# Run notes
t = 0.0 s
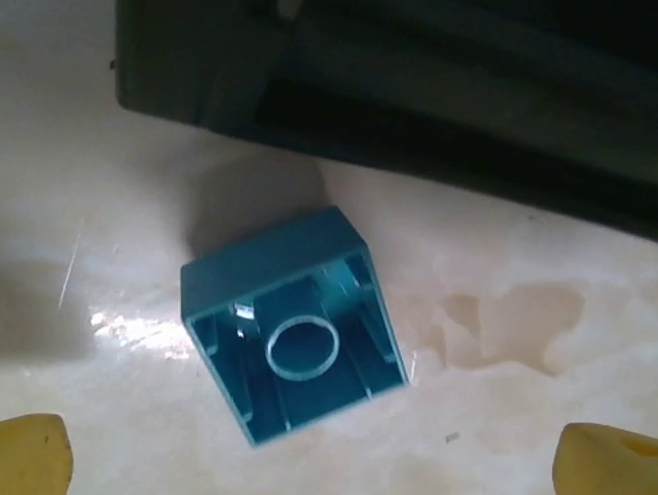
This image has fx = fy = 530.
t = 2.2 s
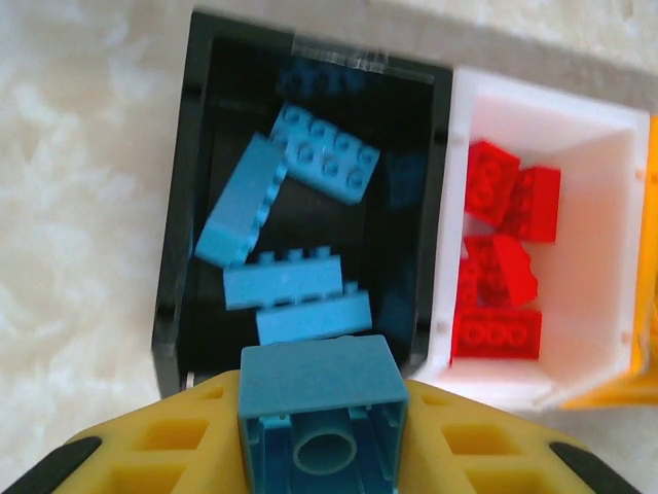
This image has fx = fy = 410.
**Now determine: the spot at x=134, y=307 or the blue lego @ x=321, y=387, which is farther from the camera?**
The spot at x=134, y=307

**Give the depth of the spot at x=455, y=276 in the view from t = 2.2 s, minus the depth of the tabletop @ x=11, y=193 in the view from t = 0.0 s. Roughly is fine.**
101 millimetres

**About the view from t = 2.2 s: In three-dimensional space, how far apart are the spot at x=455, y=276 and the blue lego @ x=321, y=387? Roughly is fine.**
About 132 millimetres

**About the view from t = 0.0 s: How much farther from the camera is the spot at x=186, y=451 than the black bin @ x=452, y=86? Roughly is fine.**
About 59 millimetres

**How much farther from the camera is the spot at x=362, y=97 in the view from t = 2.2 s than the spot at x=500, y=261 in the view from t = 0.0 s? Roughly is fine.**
88 millimetres

